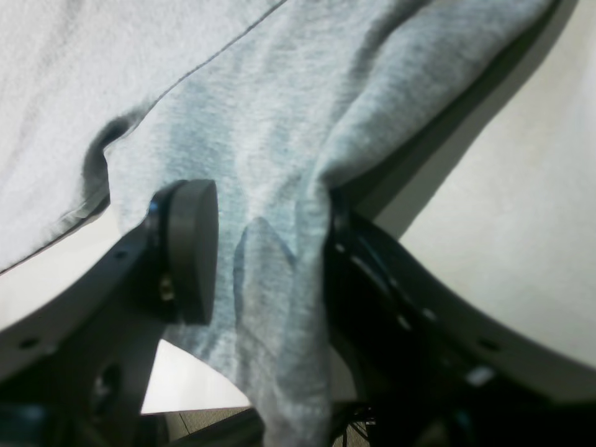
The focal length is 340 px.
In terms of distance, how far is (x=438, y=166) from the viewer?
9.7 cm

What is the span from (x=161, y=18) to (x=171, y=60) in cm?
3.0

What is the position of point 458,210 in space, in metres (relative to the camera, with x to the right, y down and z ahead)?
(0.044, -0.004, 0.096)

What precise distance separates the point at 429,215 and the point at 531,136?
0.030 m

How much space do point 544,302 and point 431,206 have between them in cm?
3.5

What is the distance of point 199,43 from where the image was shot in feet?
0.537

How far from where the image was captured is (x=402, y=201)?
0.099m

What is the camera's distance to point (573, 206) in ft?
0.272

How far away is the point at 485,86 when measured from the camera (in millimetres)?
93

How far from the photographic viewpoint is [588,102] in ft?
0.275

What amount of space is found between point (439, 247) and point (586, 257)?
3.1 centimetres

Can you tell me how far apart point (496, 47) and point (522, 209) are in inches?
1.66

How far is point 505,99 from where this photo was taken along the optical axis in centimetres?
9.3

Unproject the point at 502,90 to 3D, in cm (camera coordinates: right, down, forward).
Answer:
(5.3, -3.5, 9.2)

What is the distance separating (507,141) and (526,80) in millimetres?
16

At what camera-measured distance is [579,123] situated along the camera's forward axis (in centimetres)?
8.4

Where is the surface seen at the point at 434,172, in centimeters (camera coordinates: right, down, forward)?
(3.8, -1.4, 9.8)

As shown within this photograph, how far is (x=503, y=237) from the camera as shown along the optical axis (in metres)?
0.089
